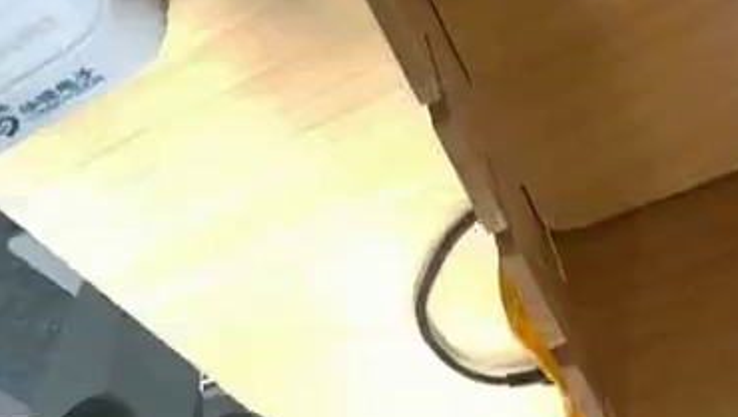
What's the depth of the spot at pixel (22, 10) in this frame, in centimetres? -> 19.3 centimetres
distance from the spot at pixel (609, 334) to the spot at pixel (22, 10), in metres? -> 0.148 metres
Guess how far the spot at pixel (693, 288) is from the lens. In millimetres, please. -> 187 millimetres
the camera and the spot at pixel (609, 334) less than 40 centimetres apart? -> yes
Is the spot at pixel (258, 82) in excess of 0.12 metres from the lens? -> yes
